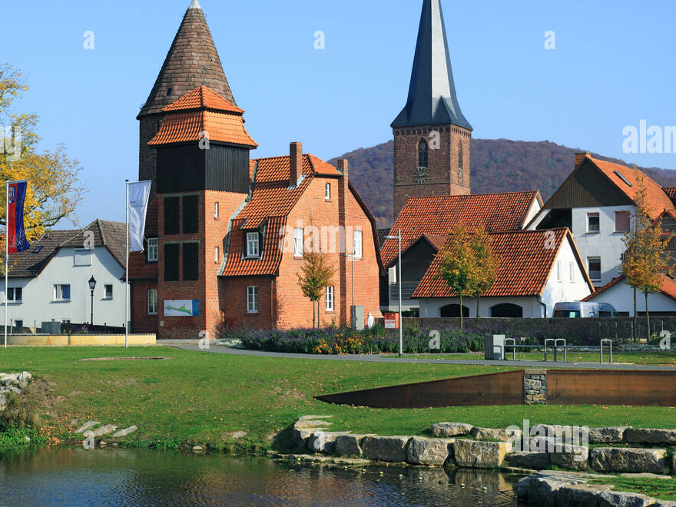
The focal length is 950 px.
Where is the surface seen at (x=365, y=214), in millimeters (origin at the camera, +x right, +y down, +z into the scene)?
(1960, -2788, 68449)

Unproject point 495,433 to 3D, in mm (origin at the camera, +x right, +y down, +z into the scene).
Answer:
(3447, 3935, 20697)

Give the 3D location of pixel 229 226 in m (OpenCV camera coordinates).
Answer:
(-6.95, -1.69, 60.56)

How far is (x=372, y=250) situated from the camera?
68521 millimetres

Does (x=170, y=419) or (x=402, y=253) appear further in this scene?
(x=402, y=253)

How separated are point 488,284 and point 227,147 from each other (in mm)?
18392

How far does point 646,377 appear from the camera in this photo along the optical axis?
23.2 metres

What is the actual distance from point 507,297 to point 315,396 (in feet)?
119

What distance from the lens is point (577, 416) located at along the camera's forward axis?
21427 millimetres

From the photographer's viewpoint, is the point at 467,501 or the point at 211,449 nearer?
the point at 467,501

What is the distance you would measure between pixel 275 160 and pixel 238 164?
13.2ft

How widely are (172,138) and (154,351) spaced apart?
21055mm

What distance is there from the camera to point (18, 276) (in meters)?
70.8

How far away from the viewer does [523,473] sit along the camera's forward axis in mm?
19548

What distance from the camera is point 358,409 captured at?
25358 millimetres

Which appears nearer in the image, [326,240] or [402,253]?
[326,240]

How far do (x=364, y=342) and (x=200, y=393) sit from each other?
15.5 meters

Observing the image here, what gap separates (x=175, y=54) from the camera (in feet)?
228

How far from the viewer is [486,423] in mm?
21666

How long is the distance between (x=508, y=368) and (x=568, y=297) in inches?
1512

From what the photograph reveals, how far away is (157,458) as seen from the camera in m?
22.4

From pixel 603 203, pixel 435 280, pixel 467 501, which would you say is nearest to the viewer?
pixel 467 501

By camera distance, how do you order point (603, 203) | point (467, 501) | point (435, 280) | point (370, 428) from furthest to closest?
point (603, 203), point (435, 280), point (370, 428), point (467, 501)
